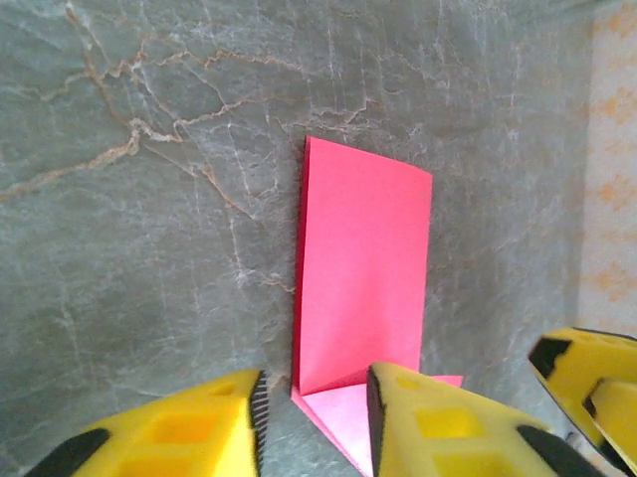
* **camera range to point (80, 63):** 92 mm
* **sensor-to-point (578, 225) distance:** 553 mm
* **sensor-to-point (512, 163) distance:** 328 mm
* **distance camera to point (324, 369):** 153 mm
* **point (318, 409) depth estimate:** 152 mm
* **camera distance point (490, 101) minus point (109, 135):** 189 mm
* **point (490, 101) to point (80, 63) straight line:** 276 mm
